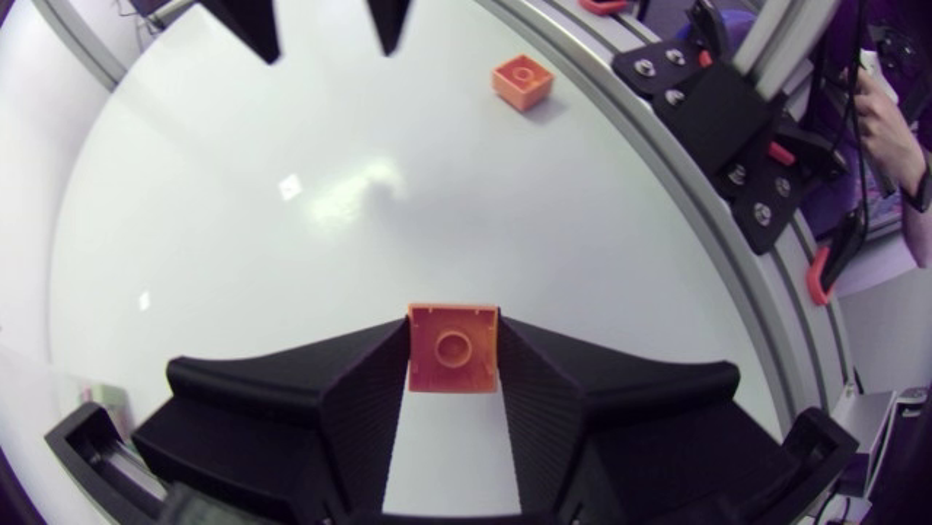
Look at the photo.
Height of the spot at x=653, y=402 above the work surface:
13.7 centimetres
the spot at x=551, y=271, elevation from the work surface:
0.0 centimetres
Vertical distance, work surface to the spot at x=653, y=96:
4.4 centimetres
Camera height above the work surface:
18.3 centimetres
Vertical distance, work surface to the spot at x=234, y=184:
0.0 centimetres
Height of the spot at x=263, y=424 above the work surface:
14.2 centimetres
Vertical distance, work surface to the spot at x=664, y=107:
4.6 centimetres
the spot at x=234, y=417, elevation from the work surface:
14.3 centimetres
